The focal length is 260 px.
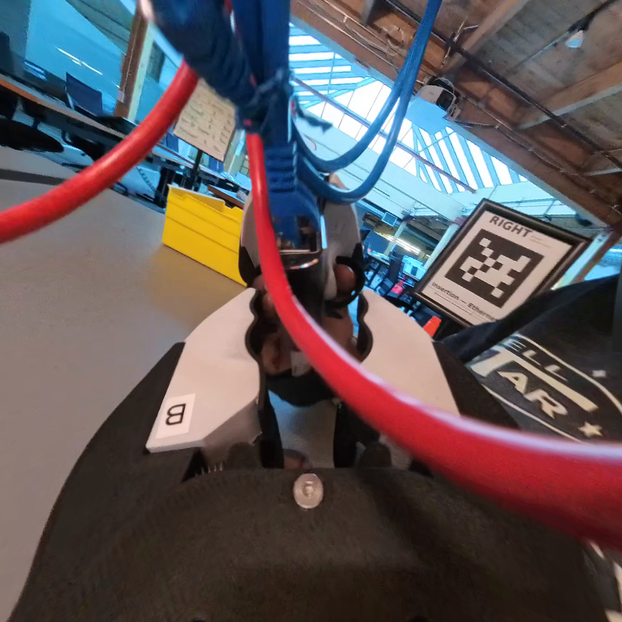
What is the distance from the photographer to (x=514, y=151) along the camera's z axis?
3.76 m

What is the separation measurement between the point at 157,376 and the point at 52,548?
3.9cm

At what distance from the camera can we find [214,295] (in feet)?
1.28

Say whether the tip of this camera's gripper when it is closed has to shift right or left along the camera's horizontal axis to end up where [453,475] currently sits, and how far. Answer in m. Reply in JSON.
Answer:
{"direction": "right", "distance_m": 0.025}

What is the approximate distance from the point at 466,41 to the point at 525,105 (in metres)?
1.16

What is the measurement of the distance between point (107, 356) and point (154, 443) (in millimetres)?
186

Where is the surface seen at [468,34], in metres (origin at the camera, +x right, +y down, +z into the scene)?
(1.804, -3.176, 2.994)

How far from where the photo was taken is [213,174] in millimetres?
4303

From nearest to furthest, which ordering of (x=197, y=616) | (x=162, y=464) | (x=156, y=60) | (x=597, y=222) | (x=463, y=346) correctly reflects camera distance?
(x=197, y=616) → (x=162, y=464) → (x=463, y=346) → (x=597, y=222) → (x=156, y=60)

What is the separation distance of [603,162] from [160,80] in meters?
7.07

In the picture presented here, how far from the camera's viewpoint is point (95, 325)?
225 mm

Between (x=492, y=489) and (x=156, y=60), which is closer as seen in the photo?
(x=492, y=489)

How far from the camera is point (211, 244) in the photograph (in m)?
0.46

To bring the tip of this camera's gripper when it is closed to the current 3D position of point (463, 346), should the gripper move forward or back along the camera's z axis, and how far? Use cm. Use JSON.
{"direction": "forward", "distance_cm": 18.4}

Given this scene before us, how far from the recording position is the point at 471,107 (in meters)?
3.53

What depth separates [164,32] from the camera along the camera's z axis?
4.5 centimetres

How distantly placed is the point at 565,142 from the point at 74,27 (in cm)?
704.5

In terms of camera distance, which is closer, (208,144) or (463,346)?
(463,346)

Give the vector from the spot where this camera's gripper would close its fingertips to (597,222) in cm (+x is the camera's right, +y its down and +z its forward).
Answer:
(459.0, -140.6, 404.1)

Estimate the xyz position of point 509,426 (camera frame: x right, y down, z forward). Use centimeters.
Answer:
(4.9, 2.9, 6.5)

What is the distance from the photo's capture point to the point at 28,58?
11.323 ft

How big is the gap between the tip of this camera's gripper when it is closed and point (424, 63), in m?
4.83

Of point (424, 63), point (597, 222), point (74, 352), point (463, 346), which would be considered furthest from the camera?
point (597, 222)

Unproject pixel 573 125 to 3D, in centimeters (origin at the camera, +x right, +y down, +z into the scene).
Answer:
(332.1, -235.0, 330.0)

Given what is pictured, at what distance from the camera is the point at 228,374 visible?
7.9 centimetres

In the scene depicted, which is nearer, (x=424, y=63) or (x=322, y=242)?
(x=322, y=242)

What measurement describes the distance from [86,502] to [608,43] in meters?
4.34
